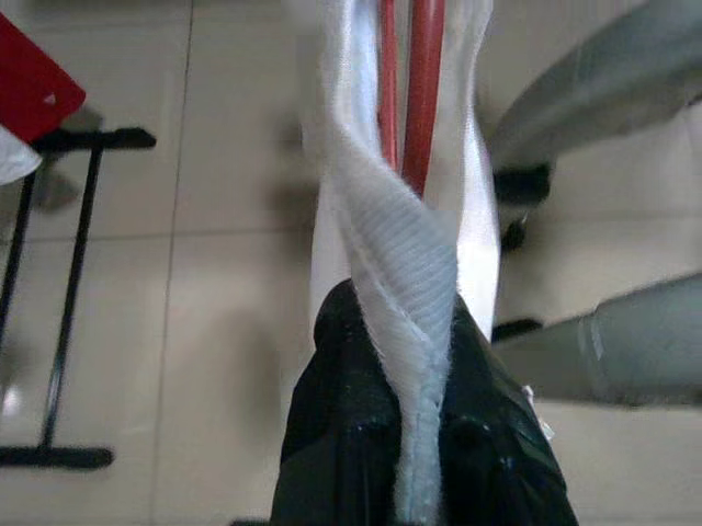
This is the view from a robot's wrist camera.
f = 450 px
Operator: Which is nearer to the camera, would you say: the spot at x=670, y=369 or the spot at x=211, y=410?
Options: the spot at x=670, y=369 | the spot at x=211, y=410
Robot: the spot at x=670, y=369
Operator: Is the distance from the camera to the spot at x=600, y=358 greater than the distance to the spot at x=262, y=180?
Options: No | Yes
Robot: No
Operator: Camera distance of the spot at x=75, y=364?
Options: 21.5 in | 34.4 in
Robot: 34.4 in
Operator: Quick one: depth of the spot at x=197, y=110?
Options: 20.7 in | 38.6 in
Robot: 38.6 in
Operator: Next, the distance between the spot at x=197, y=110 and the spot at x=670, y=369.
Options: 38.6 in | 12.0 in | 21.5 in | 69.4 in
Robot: 38.6 in
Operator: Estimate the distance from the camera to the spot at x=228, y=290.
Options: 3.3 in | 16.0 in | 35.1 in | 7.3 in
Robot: 35.1 in
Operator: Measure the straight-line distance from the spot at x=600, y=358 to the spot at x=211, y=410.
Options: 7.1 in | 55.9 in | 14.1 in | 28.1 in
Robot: 28.1 in
